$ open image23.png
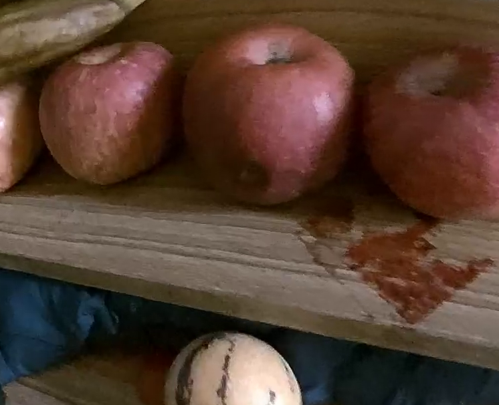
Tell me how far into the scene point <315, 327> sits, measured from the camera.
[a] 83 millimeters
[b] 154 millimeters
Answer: [b]
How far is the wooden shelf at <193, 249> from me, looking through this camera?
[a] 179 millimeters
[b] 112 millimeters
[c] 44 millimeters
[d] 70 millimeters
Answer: [a]
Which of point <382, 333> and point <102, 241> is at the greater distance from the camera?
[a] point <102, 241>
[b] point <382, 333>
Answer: [a]
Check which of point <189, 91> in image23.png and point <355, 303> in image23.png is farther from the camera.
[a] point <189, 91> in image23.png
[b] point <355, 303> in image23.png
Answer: [a]
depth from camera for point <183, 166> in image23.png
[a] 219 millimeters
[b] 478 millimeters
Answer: [a]
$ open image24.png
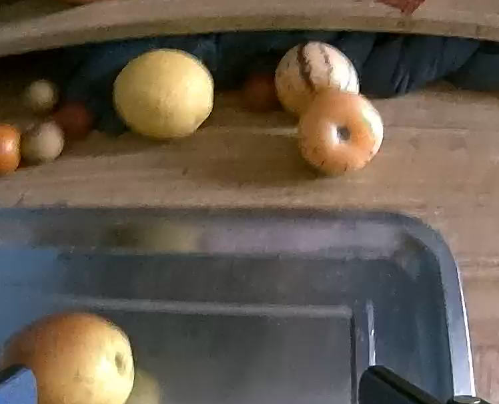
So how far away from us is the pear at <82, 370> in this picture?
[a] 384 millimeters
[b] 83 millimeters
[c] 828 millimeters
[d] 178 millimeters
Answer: [d]
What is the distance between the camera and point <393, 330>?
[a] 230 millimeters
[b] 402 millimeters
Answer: [a]
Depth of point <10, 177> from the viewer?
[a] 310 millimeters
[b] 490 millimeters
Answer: [a]
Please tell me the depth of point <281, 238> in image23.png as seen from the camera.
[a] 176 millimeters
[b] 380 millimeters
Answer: [a]
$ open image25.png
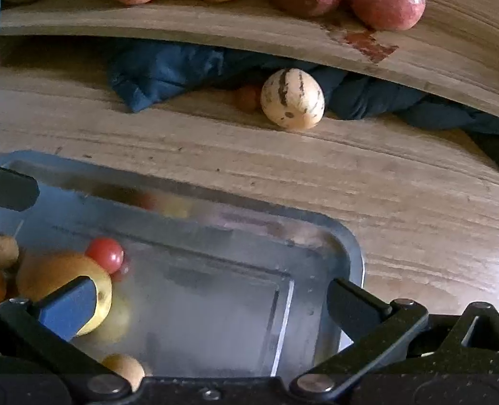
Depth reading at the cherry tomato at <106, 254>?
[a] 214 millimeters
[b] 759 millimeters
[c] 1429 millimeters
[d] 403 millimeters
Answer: [a]
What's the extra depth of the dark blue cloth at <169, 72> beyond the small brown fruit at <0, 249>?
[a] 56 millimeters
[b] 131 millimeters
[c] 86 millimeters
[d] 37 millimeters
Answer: [c]
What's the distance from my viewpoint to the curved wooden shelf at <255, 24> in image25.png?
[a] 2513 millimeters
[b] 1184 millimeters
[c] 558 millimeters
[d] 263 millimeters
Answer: [d]
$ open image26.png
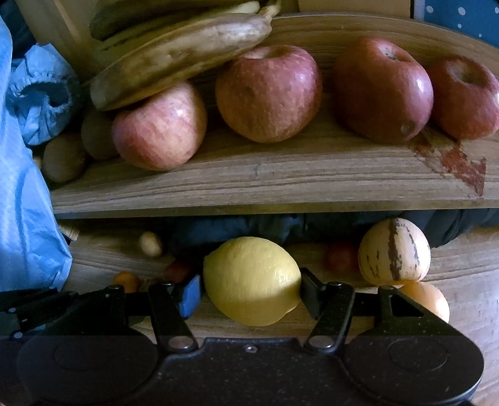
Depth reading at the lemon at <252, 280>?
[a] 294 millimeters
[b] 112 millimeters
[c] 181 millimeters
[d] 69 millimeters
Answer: [b]
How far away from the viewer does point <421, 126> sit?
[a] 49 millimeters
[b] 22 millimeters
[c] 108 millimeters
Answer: [c]
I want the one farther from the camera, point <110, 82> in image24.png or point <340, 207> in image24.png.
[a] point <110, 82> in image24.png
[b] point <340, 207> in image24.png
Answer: [a]
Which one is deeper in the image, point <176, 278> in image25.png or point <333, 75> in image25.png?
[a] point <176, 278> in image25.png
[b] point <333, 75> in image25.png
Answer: [b]
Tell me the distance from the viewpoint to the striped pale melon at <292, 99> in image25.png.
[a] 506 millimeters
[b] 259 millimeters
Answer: [b]
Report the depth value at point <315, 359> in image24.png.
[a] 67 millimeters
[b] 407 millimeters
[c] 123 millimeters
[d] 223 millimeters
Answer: [d]
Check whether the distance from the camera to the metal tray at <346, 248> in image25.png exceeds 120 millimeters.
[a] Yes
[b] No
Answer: [a]
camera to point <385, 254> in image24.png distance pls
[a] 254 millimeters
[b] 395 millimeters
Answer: [a]
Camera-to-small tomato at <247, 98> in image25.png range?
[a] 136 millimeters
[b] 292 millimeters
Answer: [b]
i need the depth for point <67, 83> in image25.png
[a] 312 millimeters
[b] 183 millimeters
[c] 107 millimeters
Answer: [a]
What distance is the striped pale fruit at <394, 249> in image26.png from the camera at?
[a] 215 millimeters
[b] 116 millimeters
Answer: [b]
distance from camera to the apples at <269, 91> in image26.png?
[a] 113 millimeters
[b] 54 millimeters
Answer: [a]
